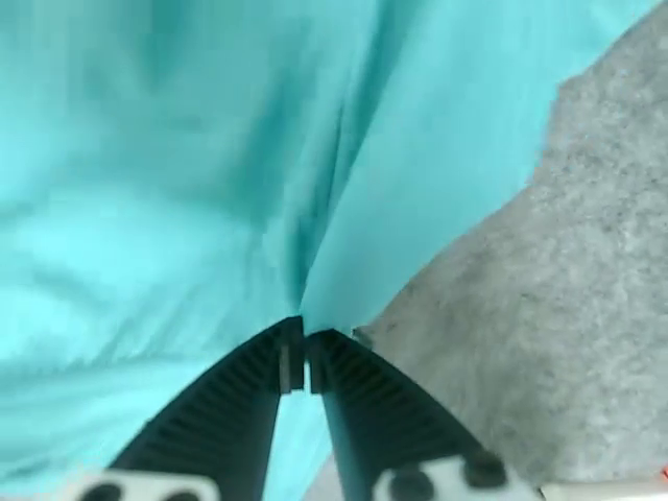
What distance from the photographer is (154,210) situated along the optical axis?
150 millimetres

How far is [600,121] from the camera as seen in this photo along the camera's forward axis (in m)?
0.151

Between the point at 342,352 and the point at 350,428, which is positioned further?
the point at 342,352

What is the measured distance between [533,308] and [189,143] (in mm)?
138

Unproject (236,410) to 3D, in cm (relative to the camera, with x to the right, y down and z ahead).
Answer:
(-1.9, 3.2, 9.6)

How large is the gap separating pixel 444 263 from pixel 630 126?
7.4cm

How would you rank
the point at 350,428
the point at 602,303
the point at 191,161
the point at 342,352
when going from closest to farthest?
1. the point at 350,428
2. the point at 342,352
3. the point at 191,161
4. the point at 602,303

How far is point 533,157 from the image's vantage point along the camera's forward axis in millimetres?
152

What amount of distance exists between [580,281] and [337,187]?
0.101 metres

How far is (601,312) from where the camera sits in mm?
184

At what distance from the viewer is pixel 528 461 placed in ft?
0.709

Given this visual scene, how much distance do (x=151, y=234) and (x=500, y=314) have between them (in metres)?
0.131

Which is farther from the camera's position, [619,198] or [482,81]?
[619,198]

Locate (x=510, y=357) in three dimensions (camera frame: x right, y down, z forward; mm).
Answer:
(73, 43, 192)

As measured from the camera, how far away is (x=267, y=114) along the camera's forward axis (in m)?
0.140

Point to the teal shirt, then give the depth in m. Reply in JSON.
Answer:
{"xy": [210, 157], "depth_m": 0.144}

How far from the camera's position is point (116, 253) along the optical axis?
15.4 centimetres

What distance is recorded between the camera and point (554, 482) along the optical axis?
222 millimetres
